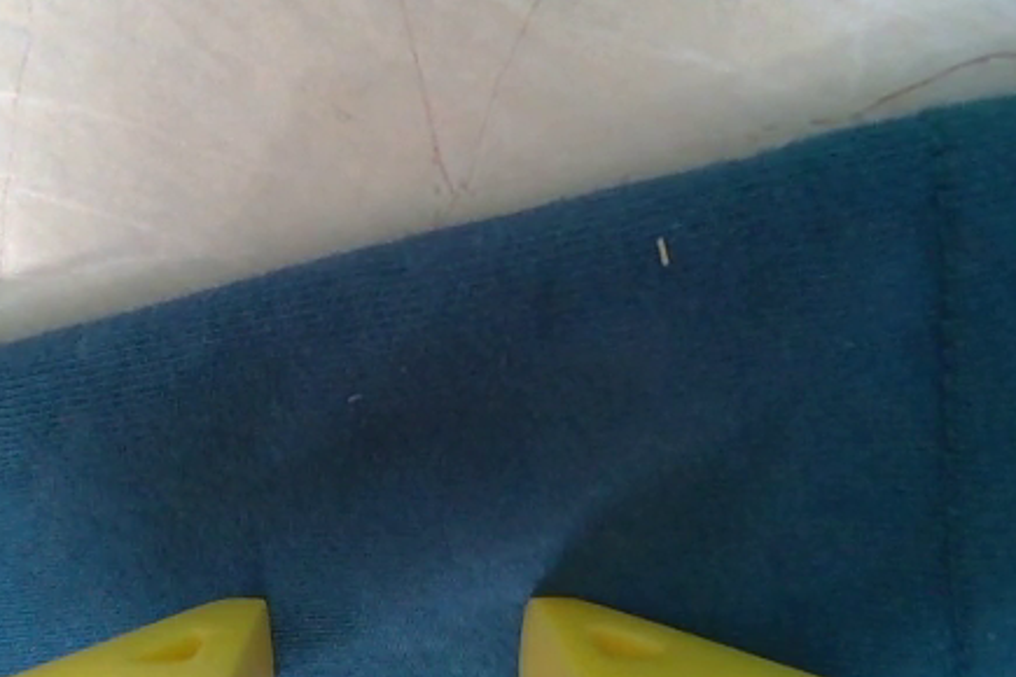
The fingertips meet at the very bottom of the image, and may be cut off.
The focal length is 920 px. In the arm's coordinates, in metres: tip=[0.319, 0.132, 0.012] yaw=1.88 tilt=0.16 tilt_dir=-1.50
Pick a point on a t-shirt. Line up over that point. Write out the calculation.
T-shirt: at (697, 393)
Spot straight below the gripper: (397, 638)
Offset right in the image ~ 0.025 m
Offset up in the image ~ 0.032 m
Image right, in the arm's axes = (cos(yaw), sin(yaw)) = (cos(1.88), sin(1.88)) = (-0.304, 0.953)
Image up, in the arm's axes = (-sin(yaw), cos(yaw)) = (-0.953, -0.304)
Move = offset right * image right + offset up * image up = 0.025 * (-0.304, 0.953) + 0.032 * (-0.953, -0.304) = (-0.038, 0.014) m
Target = tip + move = (0.319, 0.132) + (-0.038, 0.014) = (0.281, 0.146) m
Length of the move = sqrt((-0.038)**2 + 0.014**2) = 0.040 m
Already lined up (within 0.02 m)? 0.040 >= 0.02, so no
